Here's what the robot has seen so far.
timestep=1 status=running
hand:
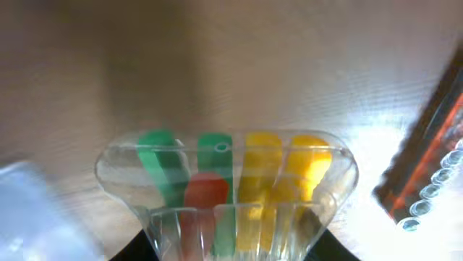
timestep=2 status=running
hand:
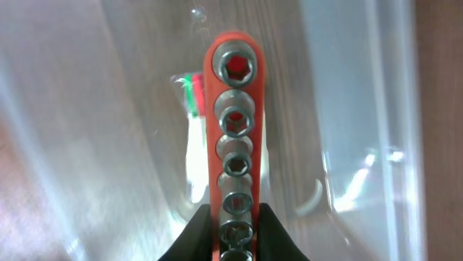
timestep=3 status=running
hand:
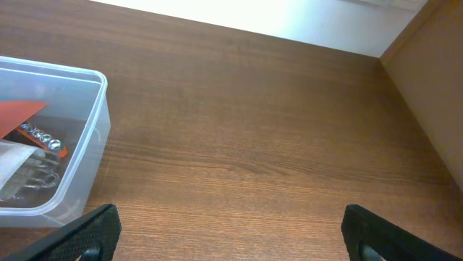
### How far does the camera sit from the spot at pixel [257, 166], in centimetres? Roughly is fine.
39

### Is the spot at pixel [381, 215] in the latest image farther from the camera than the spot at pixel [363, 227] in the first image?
yes

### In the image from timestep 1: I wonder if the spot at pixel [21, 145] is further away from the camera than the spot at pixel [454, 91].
yes

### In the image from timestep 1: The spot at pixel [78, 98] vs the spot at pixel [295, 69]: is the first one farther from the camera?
yes

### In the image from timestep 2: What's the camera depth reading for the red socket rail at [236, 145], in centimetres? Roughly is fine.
7

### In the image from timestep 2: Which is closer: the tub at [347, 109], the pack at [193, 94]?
pack

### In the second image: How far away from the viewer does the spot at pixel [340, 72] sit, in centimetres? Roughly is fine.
20

